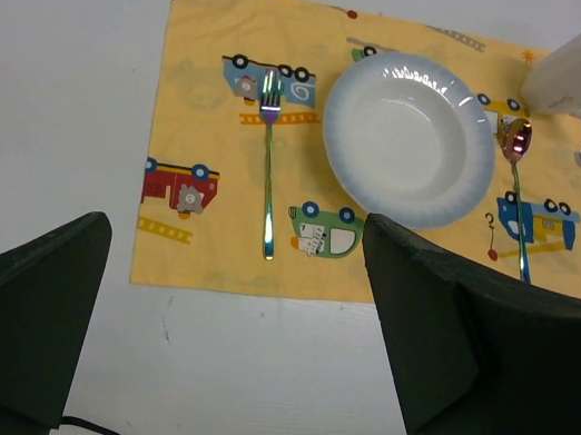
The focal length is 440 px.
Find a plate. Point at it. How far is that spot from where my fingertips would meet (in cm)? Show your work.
Where the fingertips would meet: at (233, 221), depth ≈ 14.9 cm
Plate: at (407, 134), depth ≈ 50.6 cm
Ahead = object depth - fingertip depth = 50.6 - 14.9 = 35.7 cm
Right of the fingertips ≈ 18.9 cm
Down from the fingertips ≈ -6.3 cm
Distance = √(ahead² + right² + down²) = √(35.7² + 18.9² + (-6.3)²) = 40.9 cm
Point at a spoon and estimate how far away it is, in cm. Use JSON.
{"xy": [513, 134], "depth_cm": 52.6}
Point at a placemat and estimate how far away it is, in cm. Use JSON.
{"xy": [229, 31], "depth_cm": 50.6}
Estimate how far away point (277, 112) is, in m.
0.492
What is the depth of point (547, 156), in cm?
54.7
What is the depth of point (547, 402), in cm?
6.1
